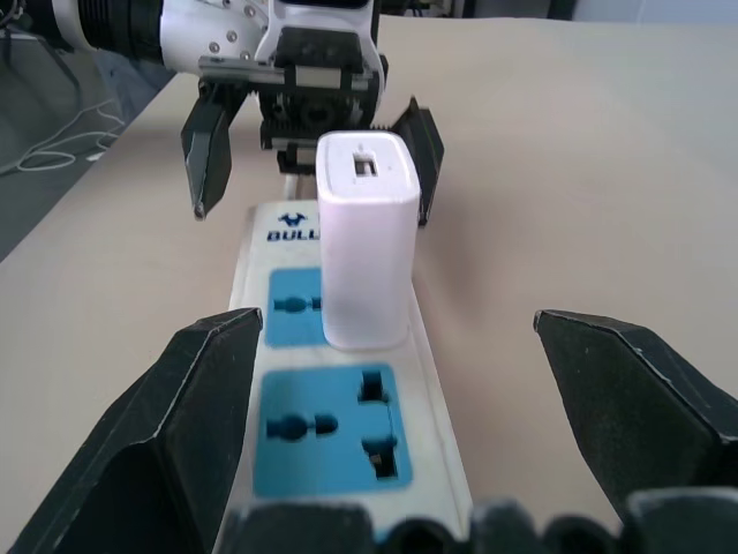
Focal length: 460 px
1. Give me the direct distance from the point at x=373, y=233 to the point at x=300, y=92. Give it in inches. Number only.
4.3
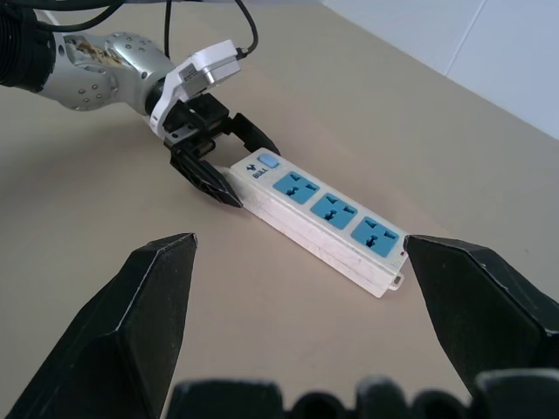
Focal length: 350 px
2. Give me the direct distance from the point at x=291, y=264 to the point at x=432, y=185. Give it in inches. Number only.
9.5
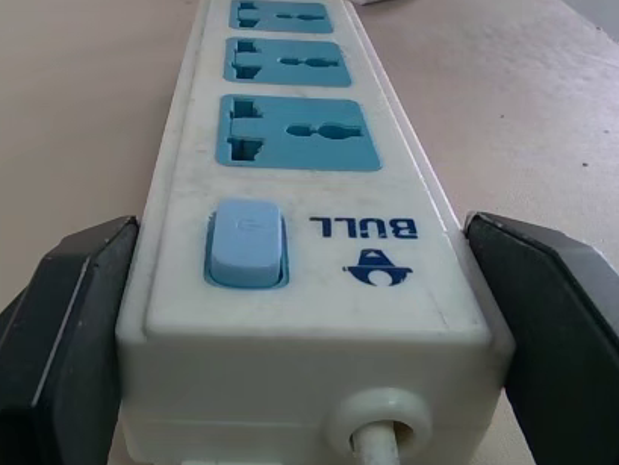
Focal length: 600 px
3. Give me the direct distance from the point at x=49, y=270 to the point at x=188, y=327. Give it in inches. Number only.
0.8
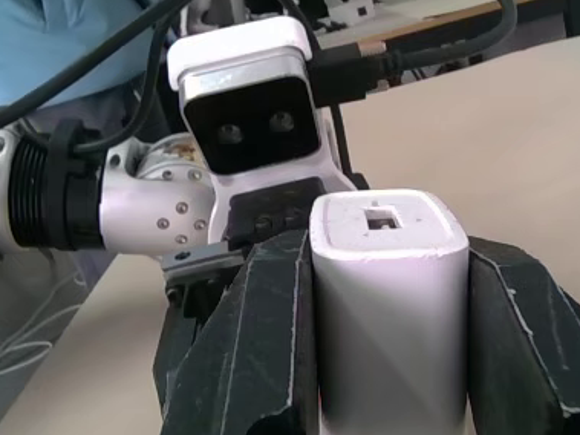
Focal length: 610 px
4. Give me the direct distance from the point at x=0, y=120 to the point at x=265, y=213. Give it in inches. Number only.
4.8
